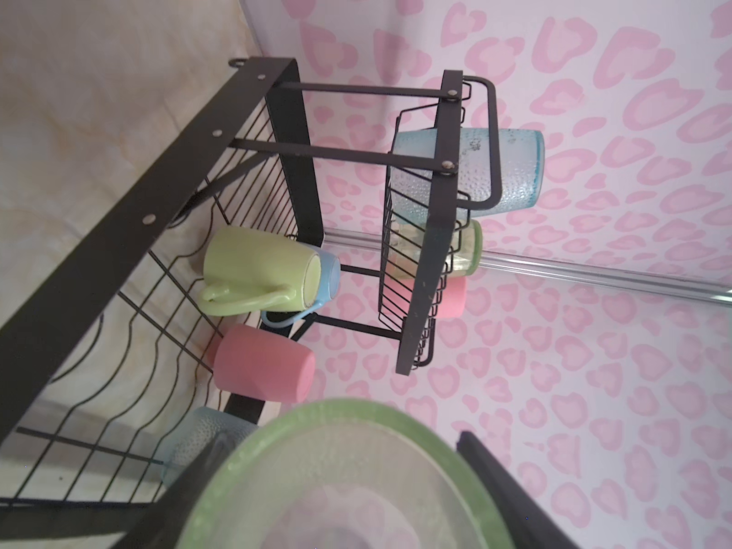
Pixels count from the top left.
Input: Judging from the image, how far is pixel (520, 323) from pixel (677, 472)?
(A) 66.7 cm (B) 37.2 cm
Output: (B) 37.2 cm
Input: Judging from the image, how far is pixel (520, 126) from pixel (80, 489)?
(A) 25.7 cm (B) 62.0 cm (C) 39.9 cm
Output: (B) 62.0 cm
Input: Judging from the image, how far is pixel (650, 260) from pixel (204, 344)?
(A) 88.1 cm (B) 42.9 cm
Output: (A) 88.1 cm
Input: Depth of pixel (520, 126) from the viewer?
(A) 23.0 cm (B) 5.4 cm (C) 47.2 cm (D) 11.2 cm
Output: (C) 47.2 cm
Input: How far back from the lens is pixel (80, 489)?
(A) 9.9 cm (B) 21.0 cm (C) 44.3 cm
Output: (B) 21.0 cm
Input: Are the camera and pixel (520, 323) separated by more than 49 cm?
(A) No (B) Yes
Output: (B) Yes
